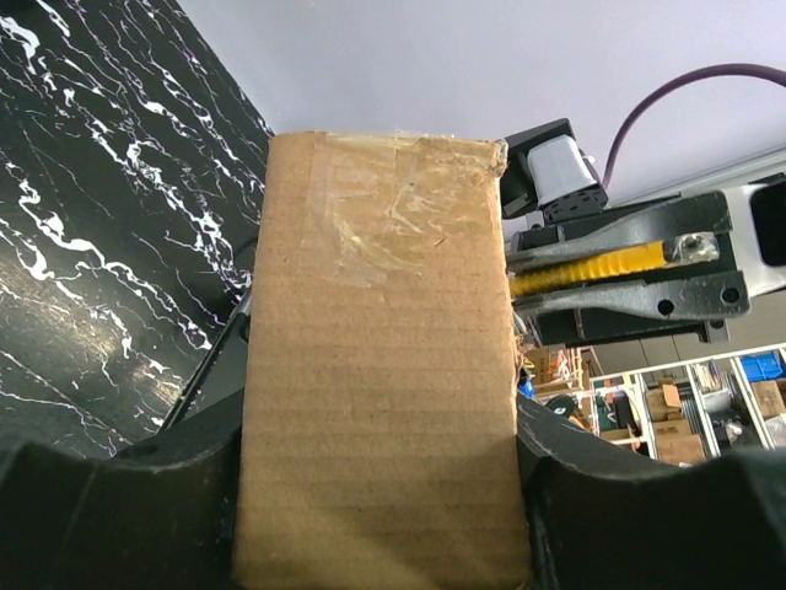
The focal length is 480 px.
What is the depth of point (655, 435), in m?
3.686
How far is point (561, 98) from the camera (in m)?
0.736
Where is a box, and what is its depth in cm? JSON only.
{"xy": [381, 470], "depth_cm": 8.4}
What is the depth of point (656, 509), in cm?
4.5
